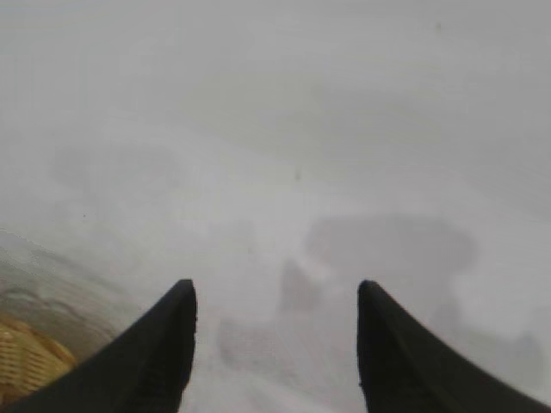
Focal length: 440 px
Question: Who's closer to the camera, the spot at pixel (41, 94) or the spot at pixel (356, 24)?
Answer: spot at pixel (356, 24)

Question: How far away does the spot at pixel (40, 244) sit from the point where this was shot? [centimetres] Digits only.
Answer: 31.4

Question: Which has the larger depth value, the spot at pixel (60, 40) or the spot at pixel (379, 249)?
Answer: spot at pixel (60, 40)

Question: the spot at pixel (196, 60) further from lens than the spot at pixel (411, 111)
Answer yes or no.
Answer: yes

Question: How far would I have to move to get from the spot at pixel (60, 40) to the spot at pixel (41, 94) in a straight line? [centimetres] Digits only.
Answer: 4.7

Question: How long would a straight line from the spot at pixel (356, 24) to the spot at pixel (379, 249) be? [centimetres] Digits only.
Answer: 14.8

